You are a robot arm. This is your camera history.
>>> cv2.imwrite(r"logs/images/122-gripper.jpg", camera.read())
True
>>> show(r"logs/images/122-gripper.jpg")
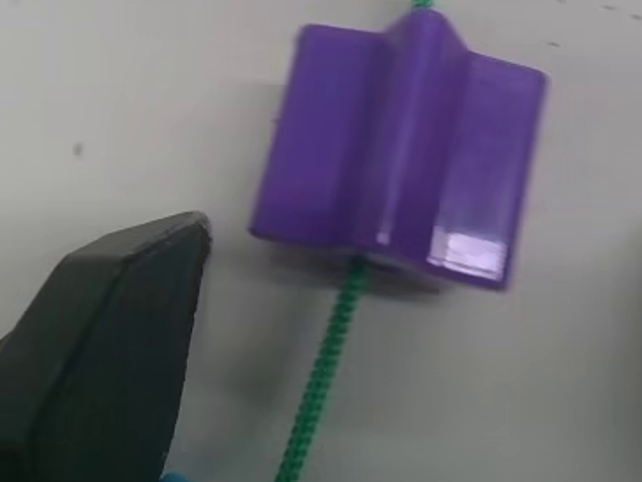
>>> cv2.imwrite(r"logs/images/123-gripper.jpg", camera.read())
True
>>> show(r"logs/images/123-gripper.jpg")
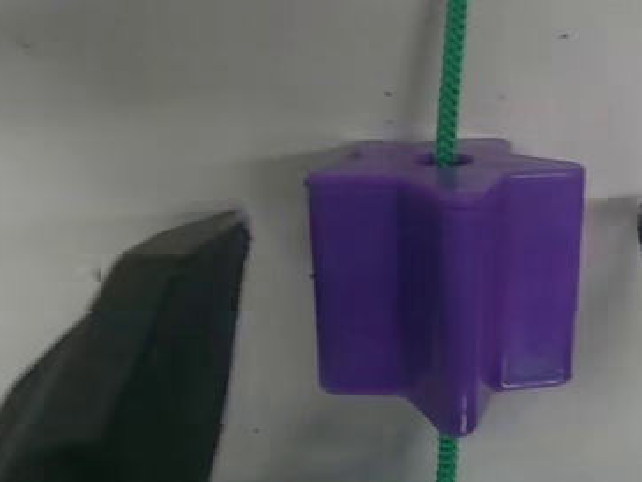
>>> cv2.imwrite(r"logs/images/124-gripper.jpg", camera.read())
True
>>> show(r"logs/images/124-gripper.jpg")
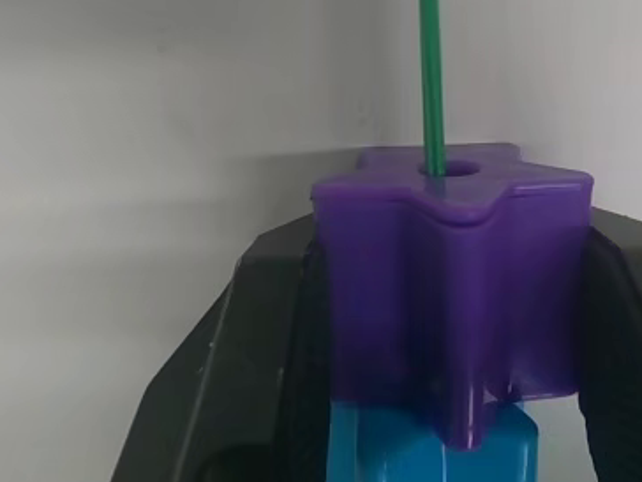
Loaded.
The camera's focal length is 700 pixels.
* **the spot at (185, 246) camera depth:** 11.2 cm.
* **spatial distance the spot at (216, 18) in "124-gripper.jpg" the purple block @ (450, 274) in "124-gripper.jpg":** 5.2 cm.
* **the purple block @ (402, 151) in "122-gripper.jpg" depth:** 8.0 cm.
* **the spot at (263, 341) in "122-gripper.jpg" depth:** 10.1 cm.
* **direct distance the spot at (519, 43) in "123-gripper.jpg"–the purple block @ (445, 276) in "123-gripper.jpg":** 4.0 cm.
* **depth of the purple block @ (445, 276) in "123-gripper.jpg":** 8.1 cm.
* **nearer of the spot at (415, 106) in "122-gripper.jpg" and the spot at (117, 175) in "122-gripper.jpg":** The spot at (415, 106) in "122-gripper.jpg".
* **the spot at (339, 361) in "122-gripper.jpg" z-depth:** 9.9 cm.
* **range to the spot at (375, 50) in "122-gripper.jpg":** 9.0 cm.
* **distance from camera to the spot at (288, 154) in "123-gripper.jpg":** 10.5 cm.
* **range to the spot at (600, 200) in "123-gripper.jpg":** 10.4 cm.
